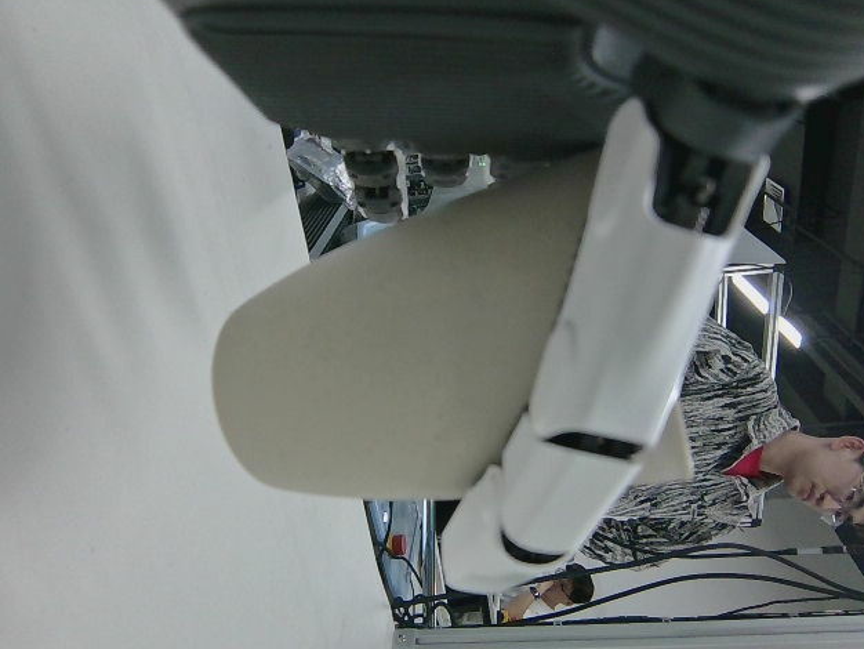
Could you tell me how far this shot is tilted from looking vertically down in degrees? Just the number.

81

